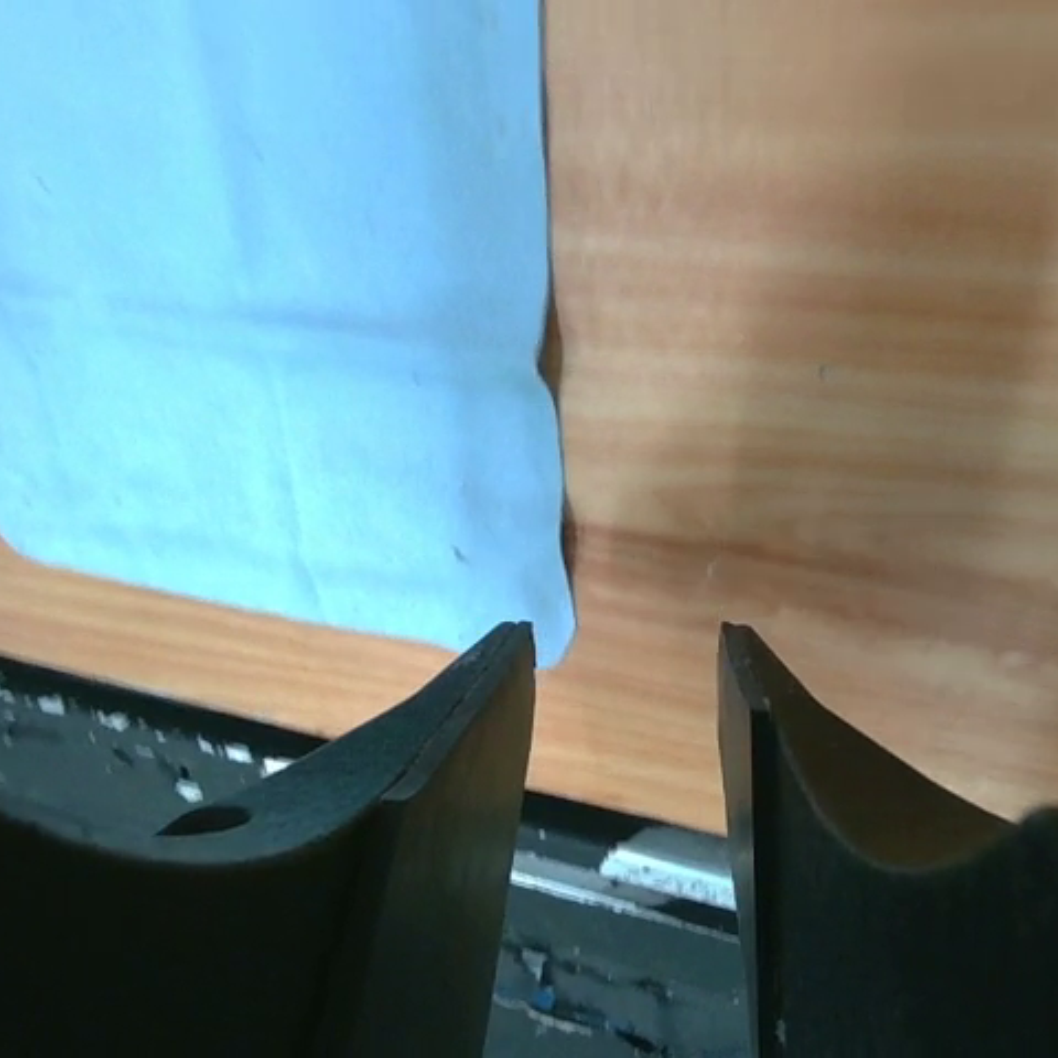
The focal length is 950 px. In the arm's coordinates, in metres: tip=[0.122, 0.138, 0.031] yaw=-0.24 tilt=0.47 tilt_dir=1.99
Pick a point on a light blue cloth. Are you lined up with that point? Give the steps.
Light blue cloth: pixel (206, 192)
Spot straight below the gripper: (663, 581)
Offset right in the image ≈ -0.078 m
Offset up in the image ≈ 0.061 m
Image right, in the arm's axes = (cos(yaw), sin(yaw)) = (cos(-0.24), sin(-0.24)) = (0.971, -0.238)
Image up, in the arm's axes = (-sin(yaw), cos(yaw)) = (0.238, 0.971)
Move = offset right * image right + offset up * image up = -0.078 * (0.971, -0.238) + 0.061 * (0.238, 0.971) = (-0.061, 0.078) m
Target = tip + move = (0.122, 0.138) + (-0.061, 0.078) = (0.061, 0.216) m
Length of the move = sqrt((-0.061)^2 + 0.078^2) = 0.099 m
Lined up (within 0.02 m)? 0.099 >= 0.02, so no
